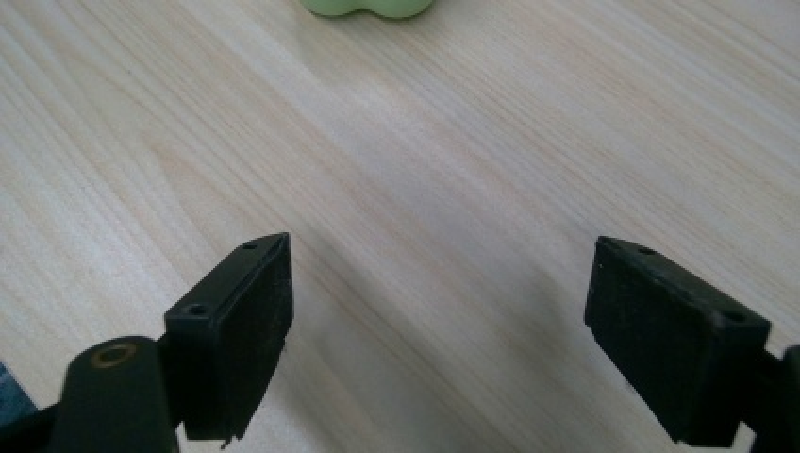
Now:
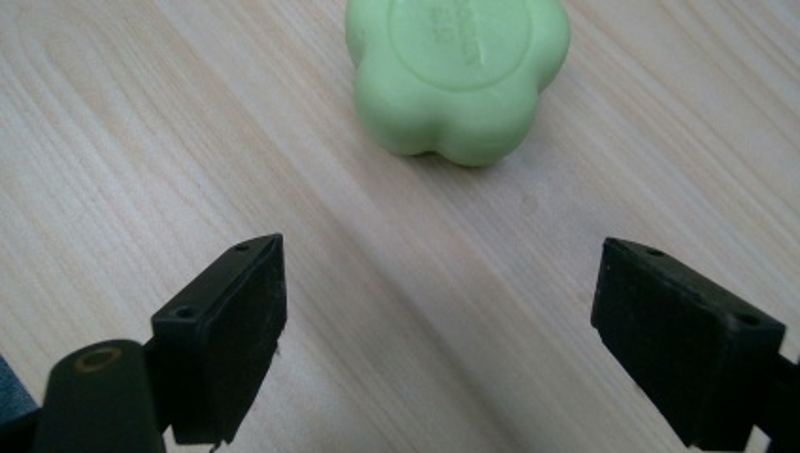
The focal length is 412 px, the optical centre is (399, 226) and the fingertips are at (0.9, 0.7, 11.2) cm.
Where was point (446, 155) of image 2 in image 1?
[374, 10]
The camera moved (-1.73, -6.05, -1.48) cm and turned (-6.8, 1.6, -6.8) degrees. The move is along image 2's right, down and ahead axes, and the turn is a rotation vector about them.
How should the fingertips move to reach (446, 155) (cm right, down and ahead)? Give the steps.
Match in image 1: (374, 10)
Lens distortion: small
Corrected for the turn = (374, 10) rotated by (6.8, -1.6, 6.8) degrees = (391, -59)
Disparity in y = -59 - 155 = -214 px
Pixels from centre = -59 - 226 = -285 px
Depth = (focal length · move down - pixels from centre · move ahead) / disparity = (412 · (-6.05) - (-285) · (-1.48)) / (-214) = (-2492.6 - 421.8) / (-214) = -2914.4 / (-214) = 13.6 cm
Right of the camera = (x - centre x) · depth / focal length = (446 - 399) · 13.6 / 412 = 1.6 cm
Down from the camera = (y - centre y) · depth / focal length = (155 - 226) · 13.6 / 412 = -2.3 cm
Offset = (right, down, depth) - fingertips = (1.6, -2.3, 13.6) - (0.9, 0.7, 11.2) = (0.7, -3.0, 2.4) cm
Is that point where the fingertips would close? no
